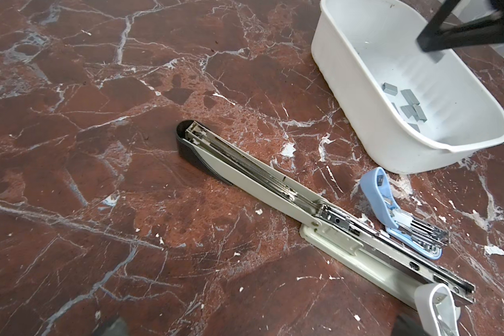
Prompt: If this photo is mirrored horizontally, which side of the blue stapler @ (390, 210) will the long stapler @ (291, 188) be on, right or left?
Response: right

Prompt: In this photo, which way should my eyes move to go from the long stapler @ (291, 188) to the blue stapler @ (390, 210), right or left?
Response: right

Prompt: Sweeping sideways from the photo's centre, which direction gets you to the tub @ (331, 64) before you hit the edge, left or right?
Response: right

